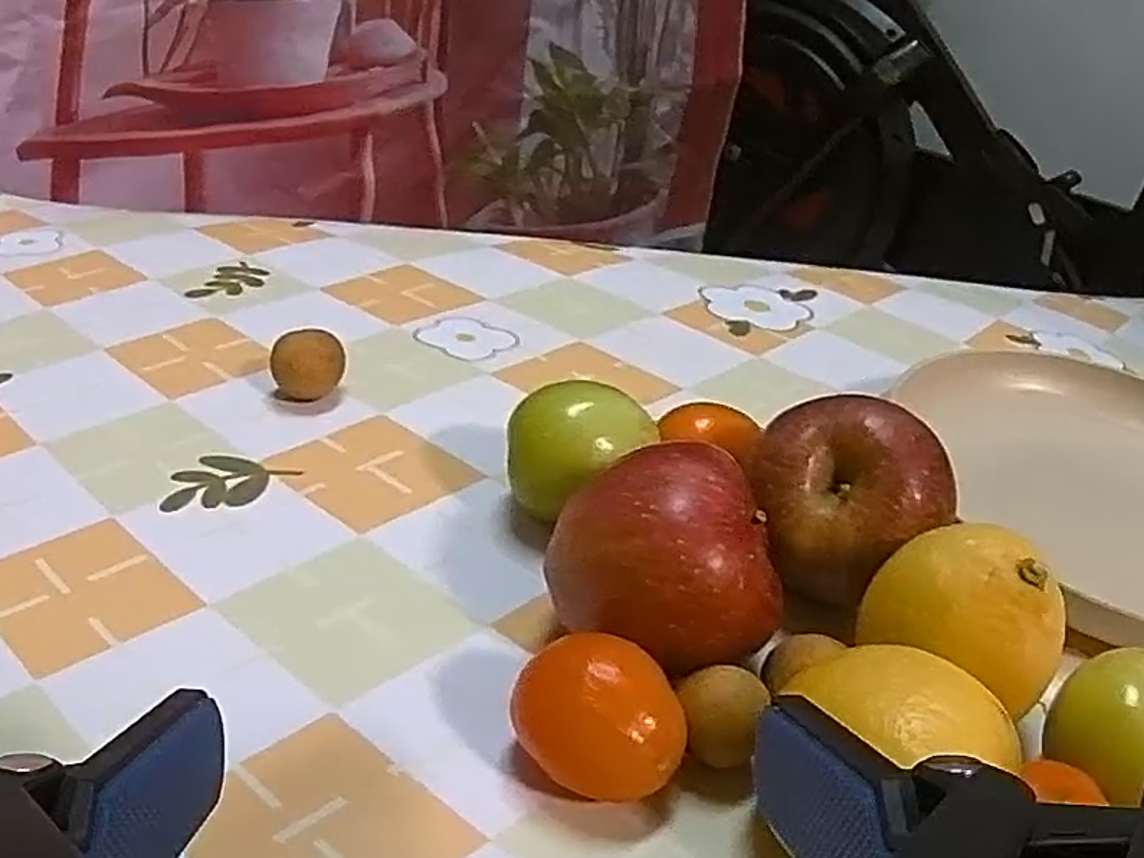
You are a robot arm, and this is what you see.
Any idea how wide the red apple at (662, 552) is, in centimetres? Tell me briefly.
Maybe 5.7 cm.
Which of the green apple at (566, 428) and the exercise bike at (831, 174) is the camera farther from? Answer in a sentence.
The exercise bike is deeper.
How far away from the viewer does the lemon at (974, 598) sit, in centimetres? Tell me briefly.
Maybe 23.5 cm.
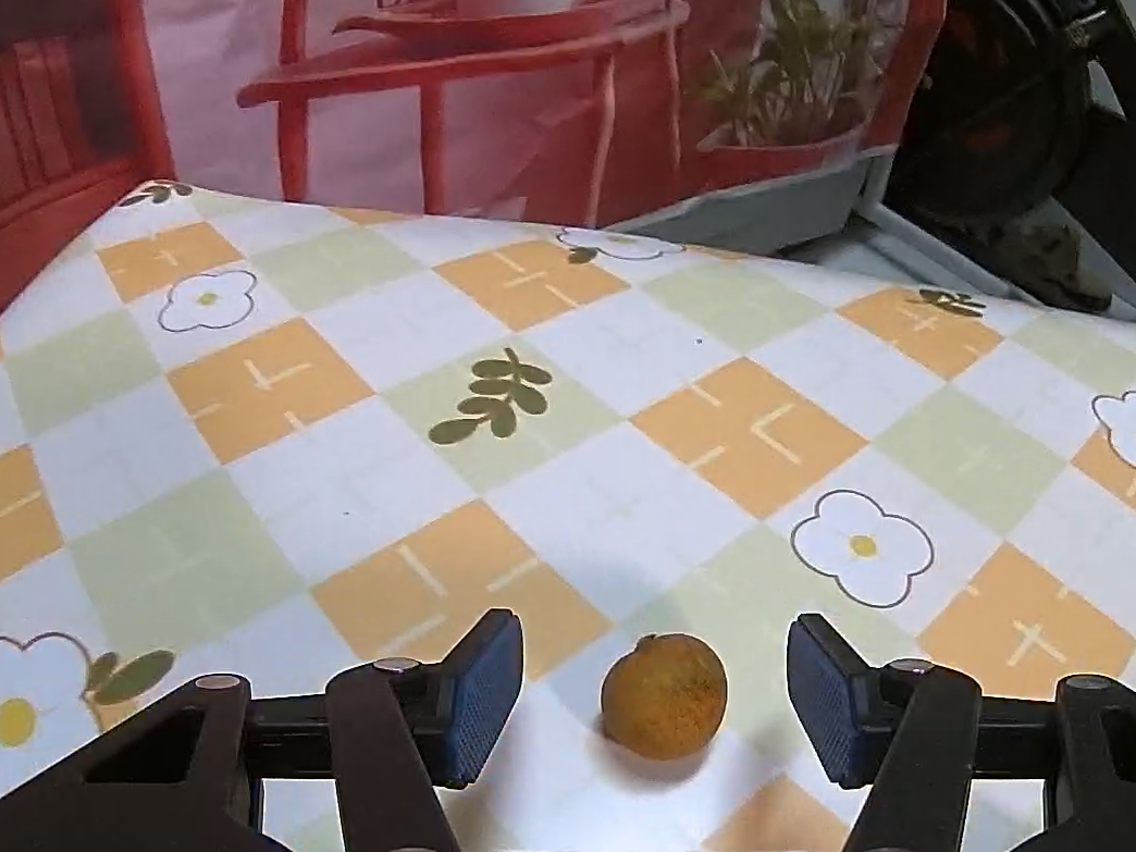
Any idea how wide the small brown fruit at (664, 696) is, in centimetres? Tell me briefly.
Maybe 2.7 cm.
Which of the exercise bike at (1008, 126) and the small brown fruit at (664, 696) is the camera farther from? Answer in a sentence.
The exercise bike is deeper.
